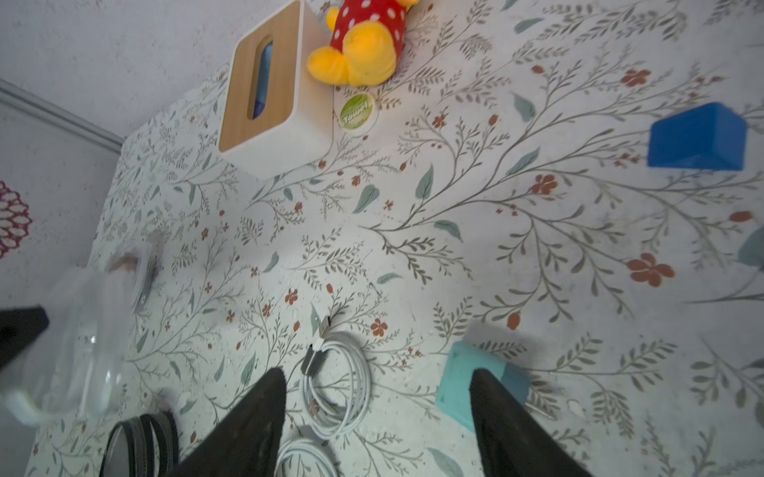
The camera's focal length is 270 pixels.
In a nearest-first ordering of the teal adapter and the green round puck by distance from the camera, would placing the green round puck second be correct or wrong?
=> correct
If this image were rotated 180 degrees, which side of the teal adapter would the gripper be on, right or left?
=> right
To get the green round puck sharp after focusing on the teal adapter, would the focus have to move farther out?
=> yes
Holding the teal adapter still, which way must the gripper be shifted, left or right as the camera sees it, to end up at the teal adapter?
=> right
